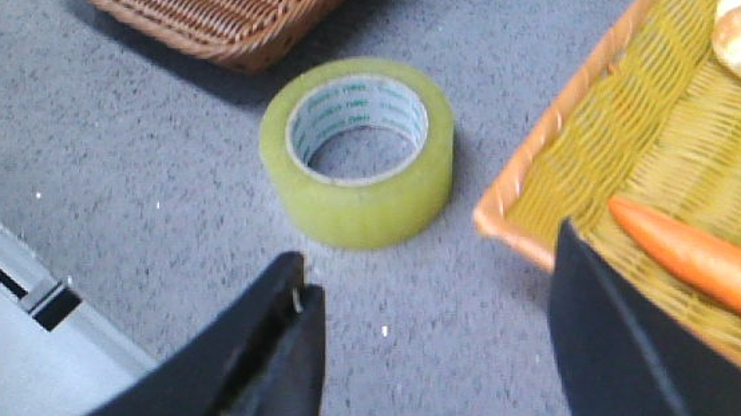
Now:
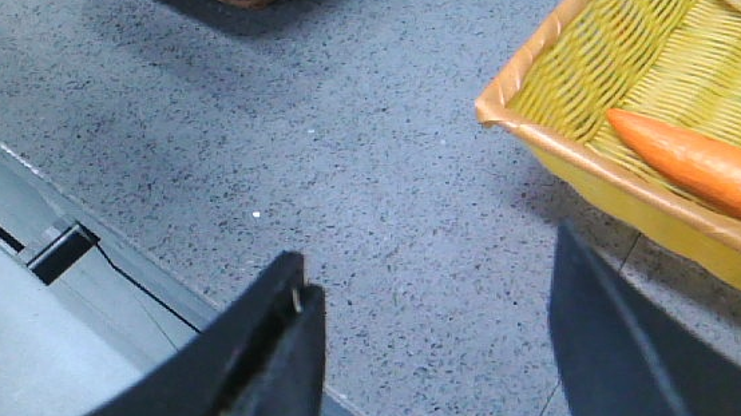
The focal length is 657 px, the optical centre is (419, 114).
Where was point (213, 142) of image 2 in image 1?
[211, 223]
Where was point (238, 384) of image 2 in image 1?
on the gripper
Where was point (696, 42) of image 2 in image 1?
[700, 114]
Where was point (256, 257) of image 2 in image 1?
hidden
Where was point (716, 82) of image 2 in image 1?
[720, 160]
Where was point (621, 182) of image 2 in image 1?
hidden
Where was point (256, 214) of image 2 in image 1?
hidden
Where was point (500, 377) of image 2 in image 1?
out of view
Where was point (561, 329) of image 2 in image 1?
on the gripper
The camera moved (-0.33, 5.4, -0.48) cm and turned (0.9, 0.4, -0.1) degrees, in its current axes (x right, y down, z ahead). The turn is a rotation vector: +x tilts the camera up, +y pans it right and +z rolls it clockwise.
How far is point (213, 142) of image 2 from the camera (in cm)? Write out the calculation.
Same point in image 1: (211, 223)
Lens distortion: small
Without the rotation = (211, 223) rotated by (-0.9, -0.4, 0.1) degrees = (205, 234)
Parallax in y = 234 - 142 = 92 px
Pixels from centre = 234 - 114 = 120 px
Depth = (focal length · move down - pixels from centre · move ahead) / parallax = (657 · 5.4 - 120 · (-0.48)) / 92 = (3547.8 - (-57.6)) / 92 = 3605.4 / 92 = 39.2 cm
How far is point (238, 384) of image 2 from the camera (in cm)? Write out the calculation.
Same point in image 1: it moves with the camera, so can't triangulate
Depth by eye ≈ 7.6 cm
